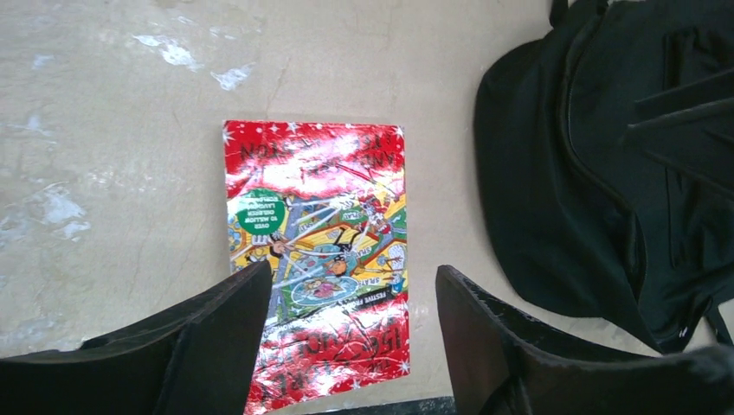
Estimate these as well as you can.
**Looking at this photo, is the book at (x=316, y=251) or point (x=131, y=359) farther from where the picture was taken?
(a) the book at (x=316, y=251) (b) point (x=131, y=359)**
(a) the book at (x=316, y=251)

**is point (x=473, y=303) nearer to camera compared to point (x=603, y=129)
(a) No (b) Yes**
(b) Yes

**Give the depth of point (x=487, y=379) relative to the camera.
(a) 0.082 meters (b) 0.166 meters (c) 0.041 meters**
(a) 0.082 meters

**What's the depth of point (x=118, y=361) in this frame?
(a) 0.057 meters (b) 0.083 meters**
(a) 0.057 meters

